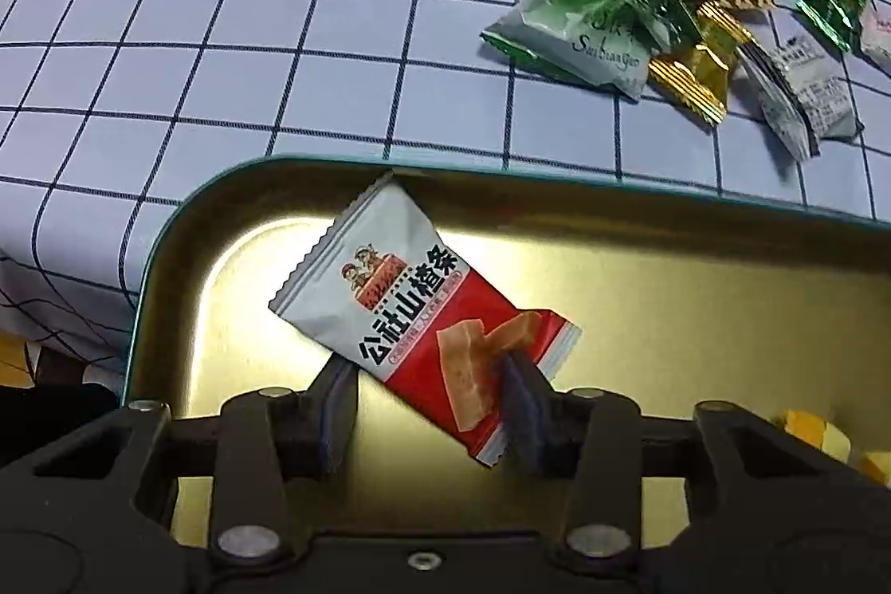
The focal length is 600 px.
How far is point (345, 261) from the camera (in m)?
0.152
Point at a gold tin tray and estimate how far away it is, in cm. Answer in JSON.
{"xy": [768, 310], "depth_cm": 18.0}
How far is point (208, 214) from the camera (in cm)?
15.9
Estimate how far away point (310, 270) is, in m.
0.150
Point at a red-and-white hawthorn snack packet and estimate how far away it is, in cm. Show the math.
Pixel: (378, 292)
Edge pixels: (383, 382), (469, 266)
Apparent size = sqrt((469 - 383)^2 + (382 - 266)^2) = 144 px
Physical size: about 3.9 cm
Distance = focal length * physical size / apparent size = 600 * 3.9 / 144 = 16.2 cm
